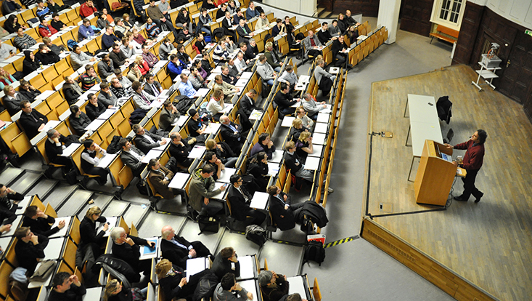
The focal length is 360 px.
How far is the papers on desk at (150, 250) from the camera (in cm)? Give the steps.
Opposite edges: (149, 237), (149, 258)
Real size: about 28.8 cm
Size in pixels = 258 - 237 = 21 px
Distance from the camera = focal length * real size / size in pixels = 360 * 28.8 / 21 = 493.7 cm
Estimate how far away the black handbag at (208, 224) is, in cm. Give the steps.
Opposite edges: (198, 224), (220, 224)
Real size: about 34.8 cm
Size in pixels = 220 - 198 = 22 px
Distance from the camera = focal length * real size / size in pixels = 360 * 34.8 / 22 = 569.5 cm
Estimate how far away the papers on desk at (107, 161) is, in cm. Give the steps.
Opposite edges: (96, 166), (118, 153)
Real size: about 43.2 cm
Size in pixels = sqrt((118 - 96)^2 + (166 - 153)^2) = 26 px
Distance from the camera = focal length * real size / size in pixels = 360 * 43.2 / 26 = 598.2 cm
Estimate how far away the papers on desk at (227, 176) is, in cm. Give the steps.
Opposite edges: (216, 180), (236, 168)
Real size: about 39.1 cm
Size in pixels = sqrt((236 - 216)^2 + (180 - 168)^2) = 23 px
Distance from the camera = focal length * real size / size in pixels = 360 * 39.1 / 23 = 612.0 cm
